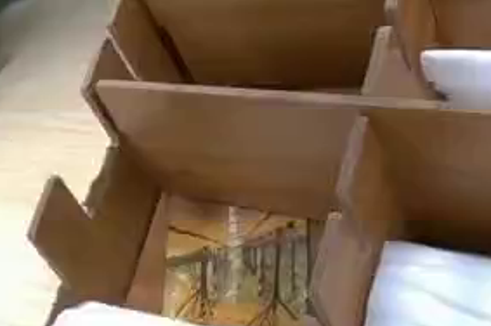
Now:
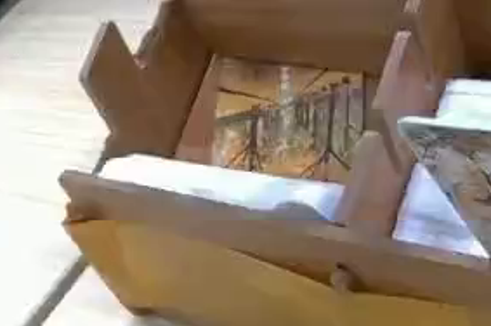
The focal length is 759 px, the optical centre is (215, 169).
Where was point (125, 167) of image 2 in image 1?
[77, 321]
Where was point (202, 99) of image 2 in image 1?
[152, 240]
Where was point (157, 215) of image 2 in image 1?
out of view
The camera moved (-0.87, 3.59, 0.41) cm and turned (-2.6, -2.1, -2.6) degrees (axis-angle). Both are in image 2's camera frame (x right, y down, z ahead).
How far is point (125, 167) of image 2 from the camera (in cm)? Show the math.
Match in image 1: (77, 321)
Lens distortion: small
Without the rotation = (77, 321) rotated by (2.6, 2.1, 2.6) degrees = (101, 279)
Parallax in y = 279 - 167 = 112 px
Pixels from centre = 279 - 169 = 110 px
Depth = (focal length * move down - pixels from centre * move ahead) / parallax = (759 * 3.59 - 110 * 0.41) / 112 = (2724.81 - 45.1) / 112 = 2679.71 / 112 = 23.9 cm
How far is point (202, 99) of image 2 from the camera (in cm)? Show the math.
Match in image 1: (152, 240)
Lens distortion: small
Without the rotation = (152, 240) rotated by (2.6, 2.1, 2.6) degrees = (178, 203)
Parallax in y = 203 - 99 = 104 px
Pixels from centre = 203 - 169 = 34 px
Depth = (focal length * move down - pixels from centre * move ahead) / parallax = (759 * 3.59 - 34 * 0.41) / 104 = (2724.81 - 13.94) / 104 = 2710.87 / 104 = 26.1 cm
